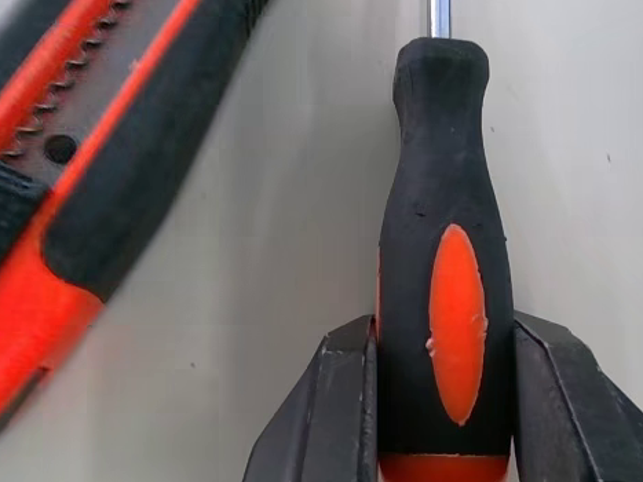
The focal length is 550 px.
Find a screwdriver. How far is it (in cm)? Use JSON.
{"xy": [446, 288], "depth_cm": 8.1}
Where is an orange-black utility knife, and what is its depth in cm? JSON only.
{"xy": [79, 150], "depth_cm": 8.5}
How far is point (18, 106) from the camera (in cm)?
8.4
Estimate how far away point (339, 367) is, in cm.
7.4
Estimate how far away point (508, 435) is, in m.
0.084
